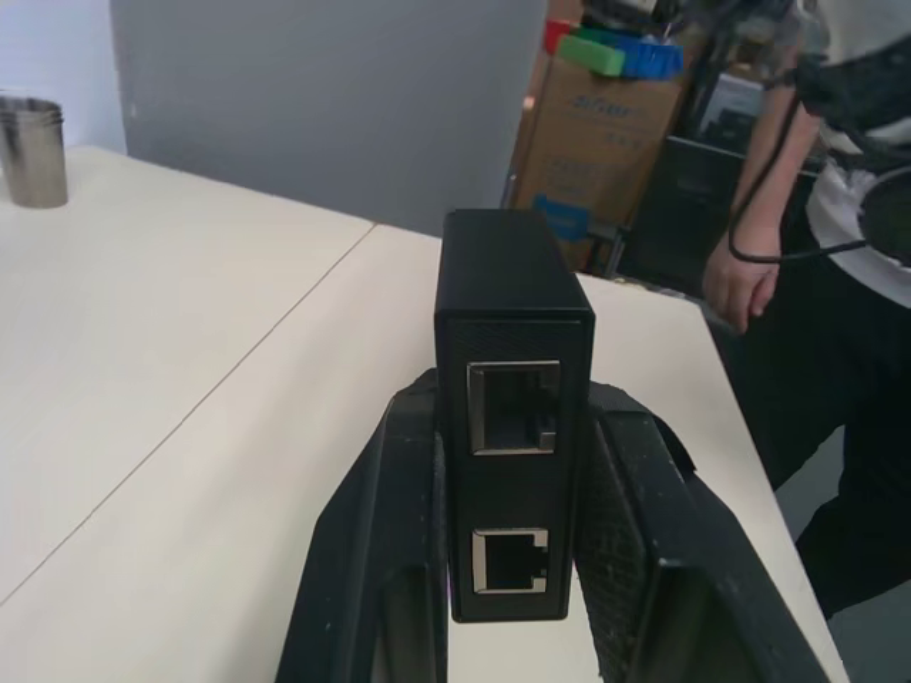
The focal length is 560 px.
how long is the thing, the box
Reply in plain English.
around 7.3 cm
Jaw opening for the box? Reply in plain English.
It measures about 1.9 cm.
Can you measure the box to the steel cup? Reply in plain English.
Somewhere around 68.4 cm.
